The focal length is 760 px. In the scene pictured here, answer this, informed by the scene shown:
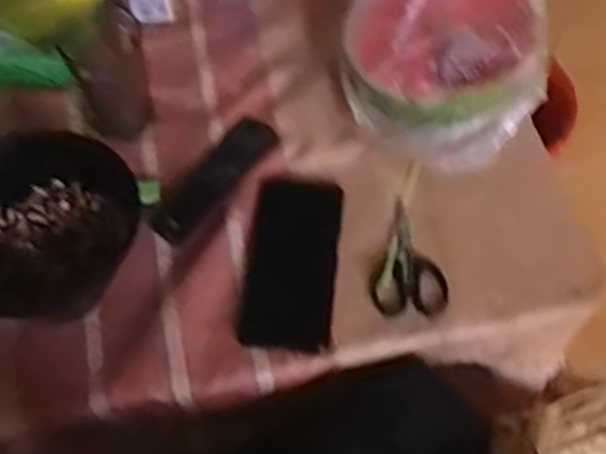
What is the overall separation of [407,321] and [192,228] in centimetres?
20.8

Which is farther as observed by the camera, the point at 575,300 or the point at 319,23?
the point at 319,23

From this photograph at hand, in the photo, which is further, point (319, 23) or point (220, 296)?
point (319, 23)

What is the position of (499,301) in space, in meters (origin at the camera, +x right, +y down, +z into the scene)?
(0.167, 0.064, 0.641)

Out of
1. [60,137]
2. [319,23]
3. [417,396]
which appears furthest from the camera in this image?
[319,23]

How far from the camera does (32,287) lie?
620 millimetres

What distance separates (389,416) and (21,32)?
1.553 ft

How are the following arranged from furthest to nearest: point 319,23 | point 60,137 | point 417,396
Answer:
1. point 319,23
2. point 60,137
3. point 417,396

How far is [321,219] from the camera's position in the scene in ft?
2.263

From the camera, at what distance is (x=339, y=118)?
2.408 feet

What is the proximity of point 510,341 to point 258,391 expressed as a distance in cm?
23.1

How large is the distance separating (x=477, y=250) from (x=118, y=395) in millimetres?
326

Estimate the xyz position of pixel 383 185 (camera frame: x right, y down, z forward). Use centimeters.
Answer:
(7.5, -3.8, 70.0)

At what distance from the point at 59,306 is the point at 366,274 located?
0.844 ft

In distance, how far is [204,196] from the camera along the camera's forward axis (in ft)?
2.292

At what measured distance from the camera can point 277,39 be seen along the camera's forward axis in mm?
789

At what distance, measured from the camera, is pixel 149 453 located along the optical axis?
2.093ft

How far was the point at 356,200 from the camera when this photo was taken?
69.3 centimetres

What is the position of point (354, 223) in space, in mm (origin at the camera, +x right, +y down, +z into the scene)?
(46, -4, 681)

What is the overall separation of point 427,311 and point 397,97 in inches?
7.15

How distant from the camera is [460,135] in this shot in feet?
2.141

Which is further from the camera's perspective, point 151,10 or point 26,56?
point 151,10

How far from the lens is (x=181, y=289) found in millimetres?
649
